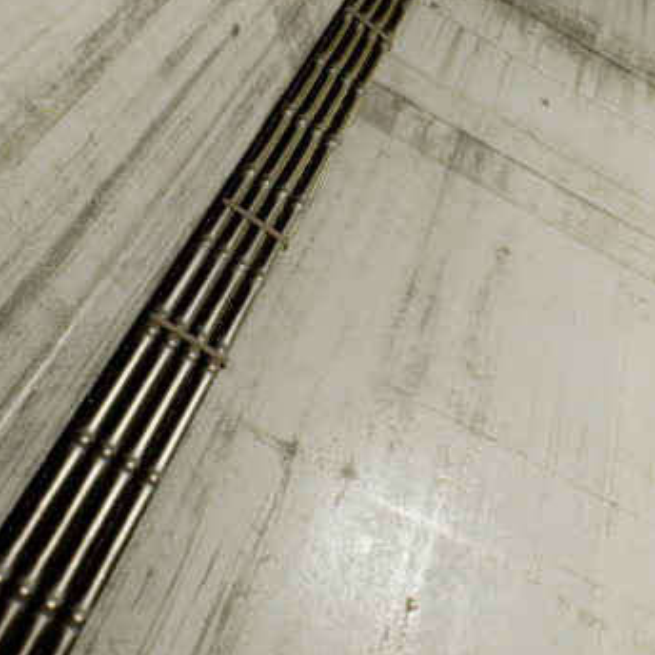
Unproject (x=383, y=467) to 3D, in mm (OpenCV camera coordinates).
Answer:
(202, 488, 2351)

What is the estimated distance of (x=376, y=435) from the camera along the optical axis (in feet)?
7.82

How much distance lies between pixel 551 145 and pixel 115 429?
2.67 metres

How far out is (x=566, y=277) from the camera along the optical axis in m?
2.98

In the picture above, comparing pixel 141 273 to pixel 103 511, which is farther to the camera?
pixel 141 273

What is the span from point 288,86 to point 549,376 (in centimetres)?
177

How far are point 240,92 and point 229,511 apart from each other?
1.61 m

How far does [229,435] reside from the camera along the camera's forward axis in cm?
220

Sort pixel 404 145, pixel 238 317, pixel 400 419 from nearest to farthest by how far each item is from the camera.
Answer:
pixel 238 317 < pixel 400 419 < pixel 404 145

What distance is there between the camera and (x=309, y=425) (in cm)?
231

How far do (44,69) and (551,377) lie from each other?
2292mm

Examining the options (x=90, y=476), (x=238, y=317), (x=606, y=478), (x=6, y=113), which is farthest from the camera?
(x=606, y=478)

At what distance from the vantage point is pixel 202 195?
237 cm

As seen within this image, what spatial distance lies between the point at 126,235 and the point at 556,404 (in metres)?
1.89

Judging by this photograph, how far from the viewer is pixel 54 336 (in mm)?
1863

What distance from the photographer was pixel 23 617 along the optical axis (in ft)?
6.08

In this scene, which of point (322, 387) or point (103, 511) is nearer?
point (103, 511)

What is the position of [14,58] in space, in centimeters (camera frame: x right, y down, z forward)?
(-83, -71, 150)

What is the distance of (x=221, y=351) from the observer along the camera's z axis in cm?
222

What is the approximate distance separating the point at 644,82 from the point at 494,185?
1702 mm

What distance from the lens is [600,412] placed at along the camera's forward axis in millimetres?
2761

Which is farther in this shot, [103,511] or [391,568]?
[391,568]

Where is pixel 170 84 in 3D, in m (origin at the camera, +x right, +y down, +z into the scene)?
(-0.56, -0.87, 2.05)
